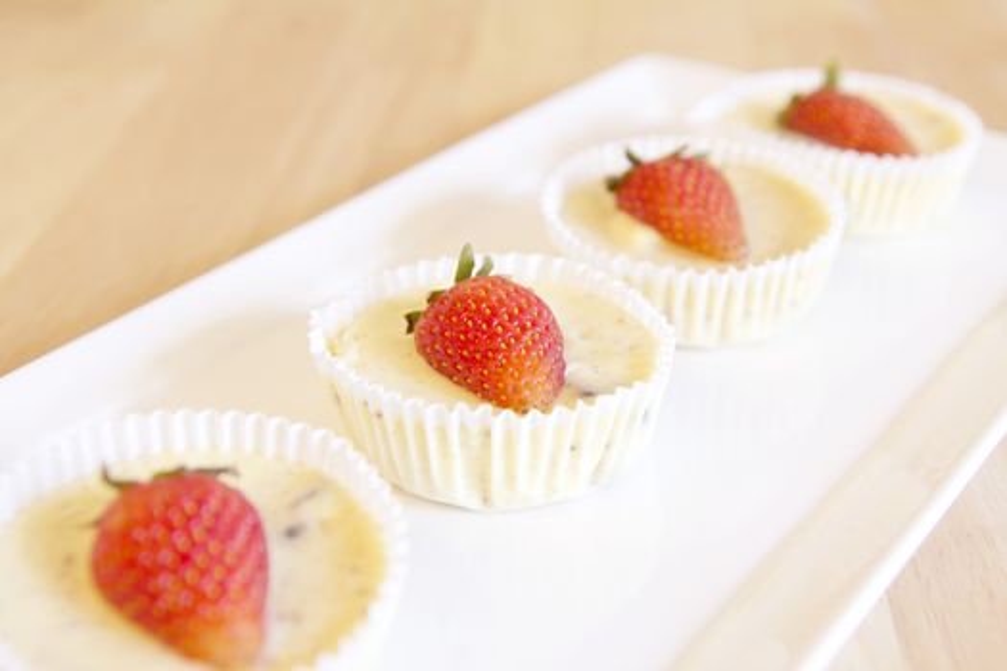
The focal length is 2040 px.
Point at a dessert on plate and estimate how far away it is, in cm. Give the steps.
Pixel: (493, 376)
Endpoints: (317, 361), (662, 388)
Size in pixels = √((662 - 317)² + (388 - 361)²) = 346 px
Real size ≈ 6.7 cm
Depth = focal length × real size / size in pixels = 2040 × 6.7 / 346 = 39.5 cm
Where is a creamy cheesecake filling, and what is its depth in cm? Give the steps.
Pixel: (580, 323)
Endpoints: (330, 349), (656, 346)
Size in pixels = √((656 - 330)² + (349 - 346)²) = 326 px
Real size ≈ 6.5 cm
Depth = focal length × real size / size in pixels = 2040 × 6.5 / 326 = 40.7 cm
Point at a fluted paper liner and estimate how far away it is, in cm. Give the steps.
Pixel: (482, 428)
Endpoints: (332, 390), (655, 420)
Size in pixels = √((655 - 332)² + (420 - 390)²) = 324 px
Real size ≈ 6.2 cm
Depth = focal length × real size / size in pixels = 2040 × 6.2 / 324 = 39.0 cm
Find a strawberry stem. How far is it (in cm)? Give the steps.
Pixel: (165, 476)
Endpoints: (102, 480), (234, 470)
Size in pixels = √((234 - 102)² + (480 - 470)²) = 132 px
Real size ≈ 2.2 cm
Depth = focal length × real size / size in pixels = 2040 × 2.2 / 132 = 34.0 cm
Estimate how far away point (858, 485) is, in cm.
40.0
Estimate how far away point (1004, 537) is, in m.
0.393
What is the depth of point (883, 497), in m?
0.393
